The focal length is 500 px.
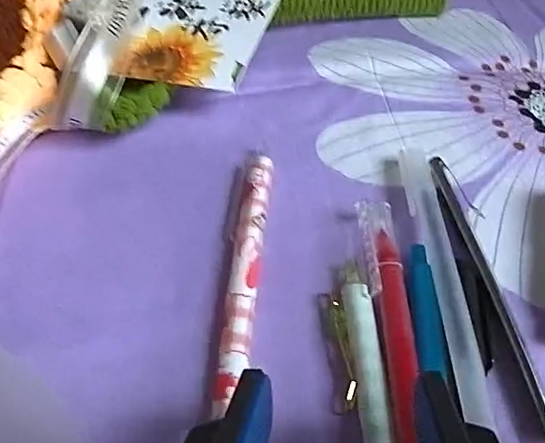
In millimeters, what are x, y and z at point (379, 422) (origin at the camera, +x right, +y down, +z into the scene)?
(30, 59, 133)

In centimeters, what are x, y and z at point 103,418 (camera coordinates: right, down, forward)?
(-5.9, 6.4, 15.0)

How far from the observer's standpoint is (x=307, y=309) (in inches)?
6.70

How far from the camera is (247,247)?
17.9 centimetres

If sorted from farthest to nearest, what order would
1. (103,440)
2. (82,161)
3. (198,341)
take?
(82,161)
(198,341)
(103,440)

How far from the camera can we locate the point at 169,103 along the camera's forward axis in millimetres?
249

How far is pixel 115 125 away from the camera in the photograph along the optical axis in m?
0.222

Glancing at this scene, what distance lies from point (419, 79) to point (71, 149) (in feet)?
0.608

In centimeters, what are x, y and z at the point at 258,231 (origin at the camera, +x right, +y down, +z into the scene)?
(-0.5, 0.4, 18.6)

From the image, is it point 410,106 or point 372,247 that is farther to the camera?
point 410,106

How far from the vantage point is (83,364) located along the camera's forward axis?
16.3 centimetres

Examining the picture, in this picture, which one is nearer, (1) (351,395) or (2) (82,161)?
(1) (351,395)

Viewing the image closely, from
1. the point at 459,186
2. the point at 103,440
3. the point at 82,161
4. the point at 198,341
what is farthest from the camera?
the point at 82,161

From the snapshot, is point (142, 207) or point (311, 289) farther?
point (142, 207)

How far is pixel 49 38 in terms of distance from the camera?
0.783 feet

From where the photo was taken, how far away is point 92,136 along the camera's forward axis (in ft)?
0.786

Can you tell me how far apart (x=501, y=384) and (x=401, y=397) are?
39mm

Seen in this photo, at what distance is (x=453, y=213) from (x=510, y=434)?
0.089m

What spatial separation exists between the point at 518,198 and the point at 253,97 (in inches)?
5.48

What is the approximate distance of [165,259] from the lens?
18.9 cm

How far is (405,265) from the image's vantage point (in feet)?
0.582

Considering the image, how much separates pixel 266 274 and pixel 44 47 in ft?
0.603

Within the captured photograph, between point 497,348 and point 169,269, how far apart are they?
4.87 inches
